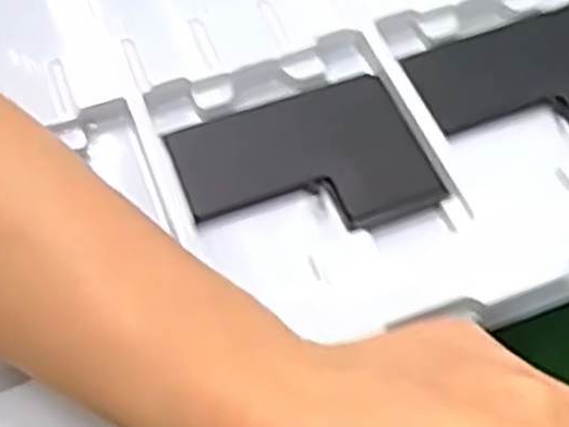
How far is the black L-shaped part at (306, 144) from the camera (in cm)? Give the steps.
Edge pixels: (189, 208), (417, 140)
Actual size ≈ 8.9 cm
Size in pixels = √((417 − 189)² + (208 − 140)²) = 238 px
Focal length ≈ 860 px
Depth = focal length × actual size / size in pixels = 860 × 8.9 / 238 = 32.2 cm
